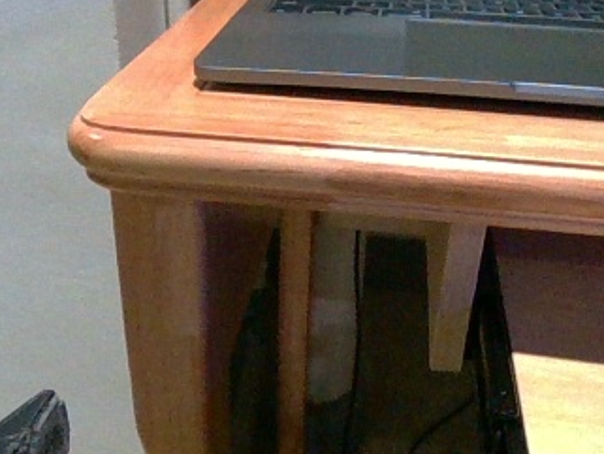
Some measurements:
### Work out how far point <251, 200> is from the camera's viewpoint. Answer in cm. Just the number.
28.8

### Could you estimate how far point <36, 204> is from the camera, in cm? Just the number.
65.7

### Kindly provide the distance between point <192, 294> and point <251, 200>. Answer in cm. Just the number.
6.4

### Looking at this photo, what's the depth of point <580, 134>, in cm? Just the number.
29.0

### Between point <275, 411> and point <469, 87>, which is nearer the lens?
point <469, 87>

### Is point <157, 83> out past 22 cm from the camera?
Yes

